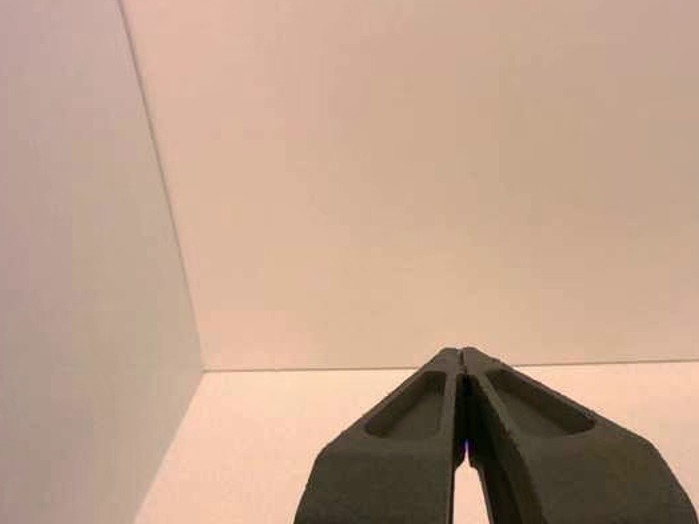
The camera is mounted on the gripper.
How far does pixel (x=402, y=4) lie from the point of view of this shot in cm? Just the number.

54.4

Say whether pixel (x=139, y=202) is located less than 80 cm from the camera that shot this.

yes

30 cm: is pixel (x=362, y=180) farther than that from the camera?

yes

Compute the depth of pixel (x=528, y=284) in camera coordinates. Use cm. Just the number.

66.0

